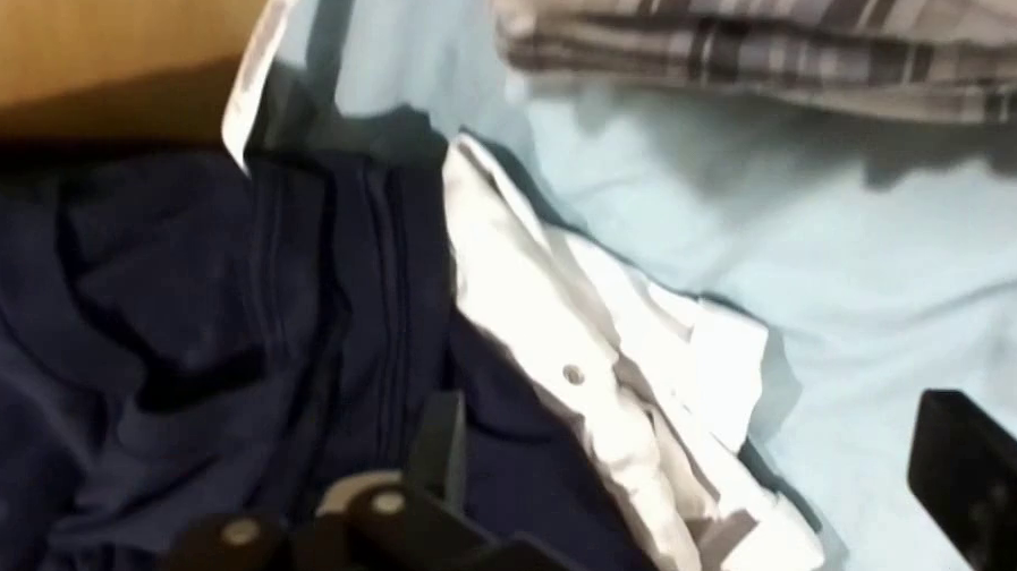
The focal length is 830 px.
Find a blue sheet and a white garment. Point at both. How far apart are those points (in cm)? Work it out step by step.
Blue sheet: pixel (1009, 263), depth ≈ 26.1 cm
White garment: pixel (636, 356), depth ≈ 31.3 cm
Offset in the image plane ≈ 11.5 cm
Depth offset = 31.3 - 26.1 = 5.2 cm
Straight-line distance = √(offset in the image plane² + depth offset²) = √(11.5² + 5.2²) = 12.6 cm
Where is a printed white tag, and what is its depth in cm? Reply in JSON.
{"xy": [243, 104], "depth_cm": 25.7}
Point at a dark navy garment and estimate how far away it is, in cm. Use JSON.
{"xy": [157, 333], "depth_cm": 26.1}
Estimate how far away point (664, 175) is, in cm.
29.7
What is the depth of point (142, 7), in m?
0.271
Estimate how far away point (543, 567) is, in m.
0.094
